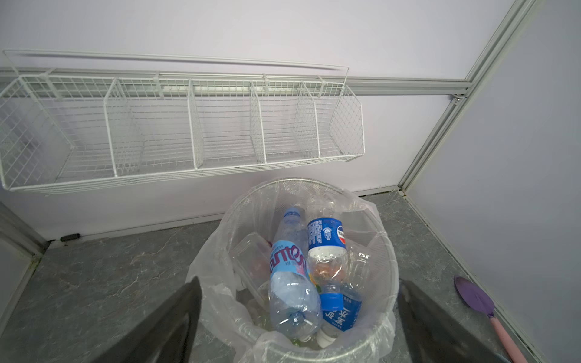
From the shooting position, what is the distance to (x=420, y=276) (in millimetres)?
594

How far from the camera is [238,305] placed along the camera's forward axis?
0.239 metres

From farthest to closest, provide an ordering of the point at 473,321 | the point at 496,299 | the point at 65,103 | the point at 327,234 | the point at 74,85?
the point at 496,299
the point at 473,321
the point at 65,103
the point at 74,85
the point at 327,234

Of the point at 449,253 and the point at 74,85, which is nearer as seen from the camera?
the point at 74,85

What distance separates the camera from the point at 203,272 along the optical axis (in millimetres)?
246

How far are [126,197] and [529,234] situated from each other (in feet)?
3.450

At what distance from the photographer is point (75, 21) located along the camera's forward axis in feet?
0.988

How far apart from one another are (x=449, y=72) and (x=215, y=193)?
754 millimetres

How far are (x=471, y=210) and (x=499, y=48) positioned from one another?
1.430ft

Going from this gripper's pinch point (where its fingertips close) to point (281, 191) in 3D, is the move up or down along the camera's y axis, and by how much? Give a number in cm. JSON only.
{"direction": "up", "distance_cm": 2.8}

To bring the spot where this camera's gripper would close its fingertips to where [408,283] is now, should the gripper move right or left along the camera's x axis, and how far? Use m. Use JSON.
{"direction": "right", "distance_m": 0.051}

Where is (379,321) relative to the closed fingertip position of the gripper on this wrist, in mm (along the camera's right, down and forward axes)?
(100, 106, 146)

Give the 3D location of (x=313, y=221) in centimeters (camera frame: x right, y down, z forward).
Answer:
(3.1, 6.4, 32.2)

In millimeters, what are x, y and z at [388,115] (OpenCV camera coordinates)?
(285, -178, 620)

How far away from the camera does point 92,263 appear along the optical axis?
1.645 feet

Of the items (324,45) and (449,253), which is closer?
(324,45)

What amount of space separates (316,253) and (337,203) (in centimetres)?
10.3

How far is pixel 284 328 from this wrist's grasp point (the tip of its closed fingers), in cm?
19.0

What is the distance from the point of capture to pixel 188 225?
1.992ft

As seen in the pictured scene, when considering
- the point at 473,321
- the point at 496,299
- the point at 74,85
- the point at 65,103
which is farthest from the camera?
the point at 496,299

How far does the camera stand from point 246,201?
1.123 ft

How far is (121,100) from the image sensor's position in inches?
14.67

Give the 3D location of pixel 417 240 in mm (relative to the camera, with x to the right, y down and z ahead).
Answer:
(413, 192, 683)

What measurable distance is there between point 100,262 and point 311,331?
1.856 feet

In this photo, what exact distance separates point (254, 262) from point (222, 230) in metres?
0.067

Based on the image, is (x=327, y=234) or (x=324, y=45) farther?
(x=324, y=45)

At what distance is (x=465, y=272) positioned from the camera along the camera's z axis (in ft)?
2.064
